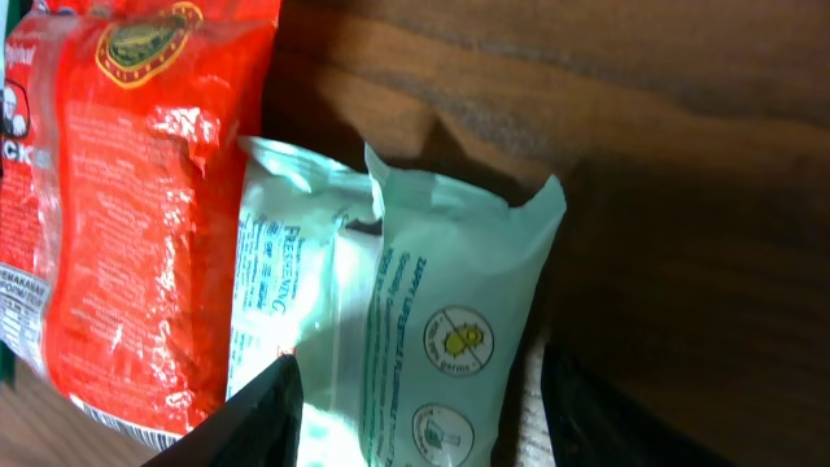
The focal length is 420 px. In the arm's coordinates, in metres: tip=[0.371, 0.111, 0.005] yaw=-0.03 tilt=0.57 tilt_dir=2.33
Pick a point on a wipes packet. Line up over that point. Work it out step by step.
Wipes packet: at (454, 313)
Where the gripper would land: (410, 386)
Error right in the picture ~ 0.014 m
Error up in the picture ~ 0.020 m
Picture right, in the arm's axes = (cos(yaw), sin(yaw)) = (cos(-0.03), sin(-0.03)) = (1.000, -0.030)
Picture up, in the arm's axes = (-sin(yaw), cos(yaw)) = (0.030, 1.000)
Move = error right * picture right + error up * picture up = 0.014 * (1.000, -0.030) + 0.020 * (0.030, 1.000) = (0.015, 0.020) m
New position = tip + move = (0.371, 0.111) + (0.015, 0.020) = (0.386, 0.131) m
Length of the move = sqrt(0.015**2 + 0.020**2) = 0.025 m
Lined up to begin with (within 0.02 m)? 0.025 >= 0.02, so no
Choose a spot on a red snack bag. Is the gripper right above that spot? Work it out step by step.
Red snack bag: at (142, 193)
Where the gripper would land: (410, 386)
Error right in the picture ~ -0.063 m
Error up in the picture ~ 0.044 m
Picture right, in the arm's axes = (cos(yaw), sin(yaw)) = (cos(-0.03), sin(-0.03)) = (1.000, -0.030)
Picture up, in the arm's axes = (-sin(yaw), cos(yaw)) = (0.030, 1.000)
Move = error right * picture right + error up * picture up = -0.063 * (1.000, -0.030) + 0.044 * (0.030, 1.000) = (-0.062, 0.046) m
New position = tip + move = (0.371, 0.111) + (-0.062, 0.046) = (0.309, 0.157) m
Length of the move = sqrt((-0.062)**2 + 0.046**2) = 0.077 m
Lined up (within 0.02 m)? 0.077 >= 0.02, so no
